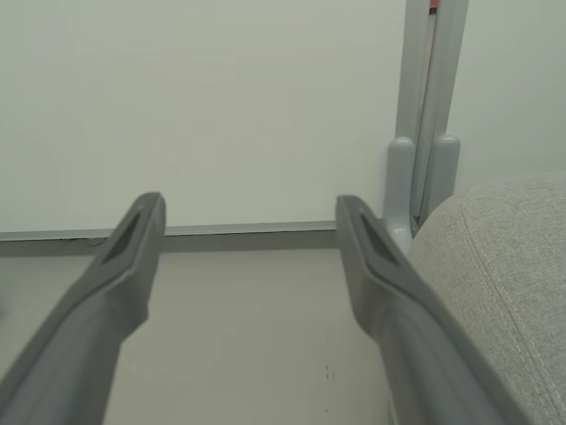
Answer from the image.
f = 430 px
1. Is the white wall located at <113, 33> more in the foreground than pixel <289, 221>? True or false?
true
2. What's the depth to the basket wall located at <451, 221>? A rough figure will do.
I don't see any basket wall in this image.
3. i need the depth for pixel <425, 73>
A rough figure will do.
63 centimetres
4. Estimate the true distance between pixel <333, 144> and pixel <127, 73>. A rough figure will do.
34 centimetres
